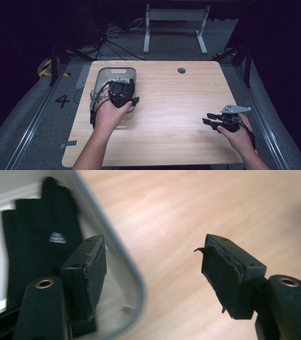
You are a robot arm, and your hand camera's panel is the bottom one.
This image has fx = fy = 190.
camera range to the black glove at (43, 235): 24.0 cm
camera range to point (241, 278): 7.7 cm
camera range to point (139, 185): 32.3 cm
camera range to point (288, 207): 36.9 cm
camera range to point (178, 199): 32.8 cm
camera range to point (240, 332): 26.0 cm
